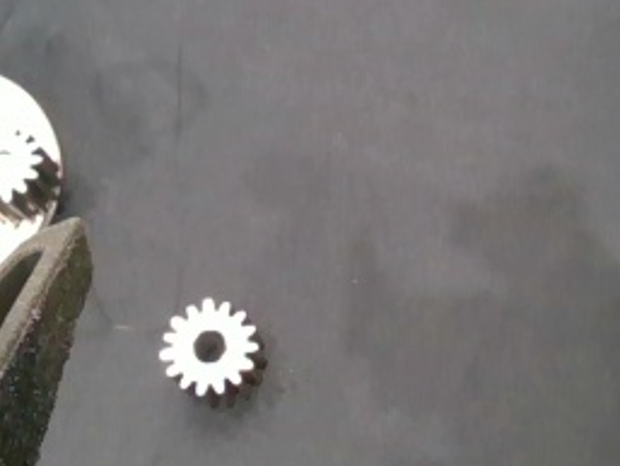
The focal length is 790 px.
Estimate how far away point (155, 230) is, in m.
0.39
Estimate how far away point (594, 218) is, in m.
0.37
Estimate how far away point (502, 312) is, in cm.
35.7
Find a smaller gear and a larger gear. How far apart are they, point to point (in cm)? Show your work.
Smaller gear: at (215, 358), depth ~ 35.1 cm
Larger gear: at (10, 172), depth ~ 36.5 cm
Offset in the image plane ~ 13.0 cm
Depth offset = 36.5 - 35.1 = 1.4 cm
Total distance = sqrt(offset in the image plane**2 + depth offset**2) = sqrt(13.0**2 + 1.4**2) = 13.1 cm
